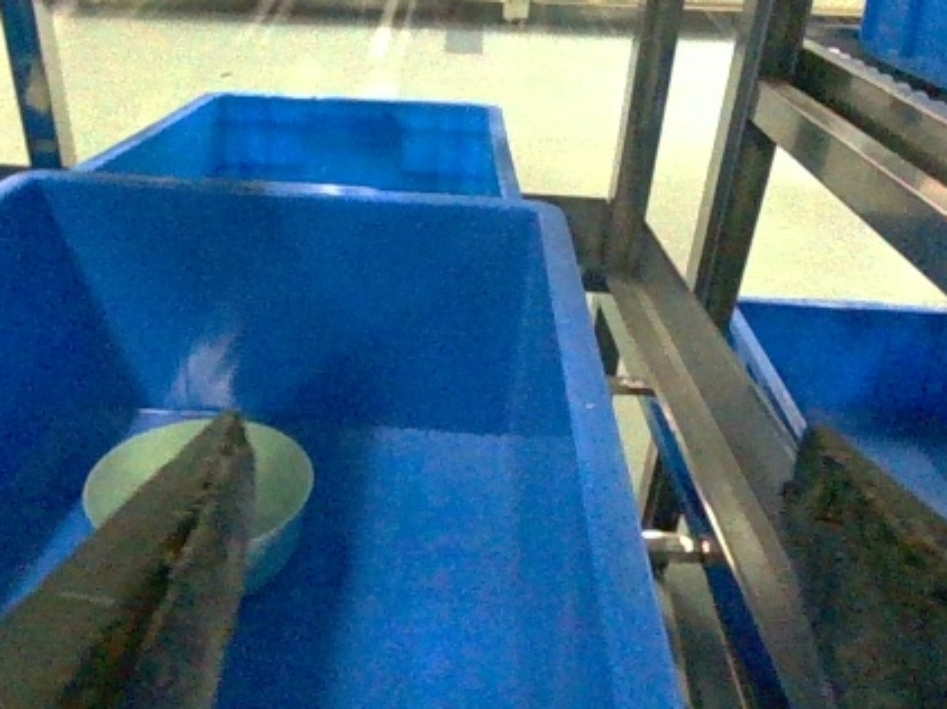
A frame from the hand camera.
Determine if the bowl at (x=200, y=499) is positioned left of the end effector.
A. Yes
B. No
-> A
